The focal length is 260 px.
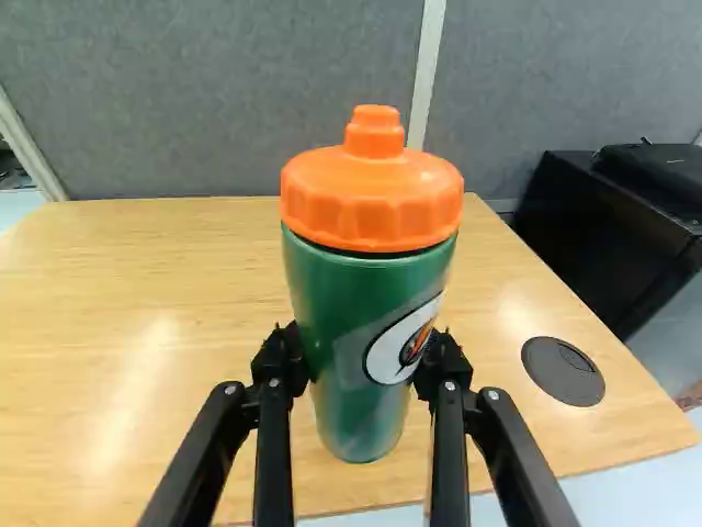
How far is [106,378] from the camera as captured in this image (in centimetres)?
29.3

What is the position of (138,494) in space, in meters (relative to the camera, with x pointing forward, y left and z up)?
(0.218, 0.192, -0.191)

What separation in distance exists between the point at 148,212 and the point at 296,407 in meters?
0.569

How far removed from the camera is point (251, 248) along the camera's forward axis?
0.485 m

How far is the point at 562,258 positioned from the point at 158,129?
3.189 ft

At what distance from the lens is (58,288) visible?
0.394 metres

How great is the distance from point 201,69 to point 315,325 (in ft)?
2.130

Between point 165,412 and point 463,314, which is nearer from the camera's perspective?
point 165,412

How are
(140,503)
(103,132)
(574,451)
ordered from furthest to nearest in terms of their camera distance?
(103,132), (574,451), (140,503)

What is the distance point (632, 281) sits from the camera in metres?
0.477

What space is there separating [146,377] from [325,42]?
24.61 inches

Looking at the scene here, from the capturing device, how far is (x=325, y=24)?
0.482 meters

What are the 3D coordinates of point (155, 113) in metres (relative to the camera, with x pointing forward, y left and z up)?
(0.537, 0.429, 0.334)

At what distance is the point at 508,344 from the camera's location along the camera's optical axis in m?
0.347

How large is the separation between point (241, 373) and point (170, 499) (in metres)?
0.245

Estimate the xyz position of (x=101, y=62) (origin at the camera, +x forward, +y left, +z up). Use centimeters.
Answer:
(47.1, 48.9, 40.0)

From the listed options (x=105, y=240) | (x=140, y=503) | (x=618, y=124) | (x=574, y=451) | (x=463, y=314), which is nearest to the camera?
(x=140, y=503)

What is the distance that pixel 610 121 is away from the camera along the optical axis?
2.111ft

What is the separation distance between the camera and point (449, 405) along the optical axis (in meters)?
0.116

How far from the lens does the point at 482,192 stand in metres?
0.740

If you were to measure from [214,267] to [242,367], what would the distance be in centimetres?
20.9

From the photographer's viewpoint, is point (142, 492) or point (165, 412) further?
point (165, 412)

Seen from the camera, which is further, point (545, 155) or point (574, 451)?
point (545, 155)
